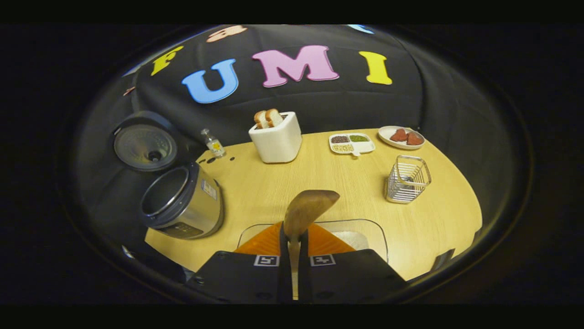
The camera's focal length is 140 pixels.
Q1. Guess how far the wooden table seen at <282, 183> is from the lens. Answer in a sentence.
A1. The camera is separated from the wooden table seen at <282, 183> by 15.4 in.

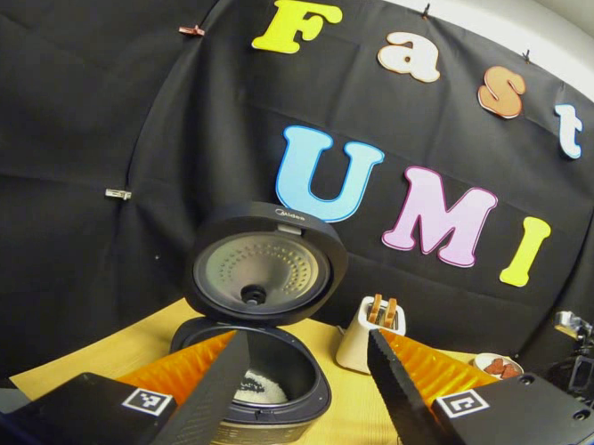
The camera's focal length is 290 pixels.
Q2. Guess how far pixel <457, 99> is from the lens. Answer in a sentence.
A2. The camera is separated from pixel <457, 99> by 32.5 in.

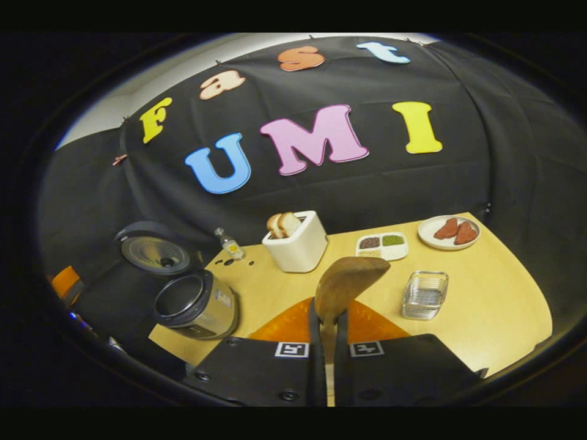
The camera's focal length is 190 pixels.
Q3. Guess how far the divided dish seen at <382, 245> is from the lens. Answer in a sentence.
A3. The camera is separated from the divided dish seen at <382, 245> by 19.9 in.

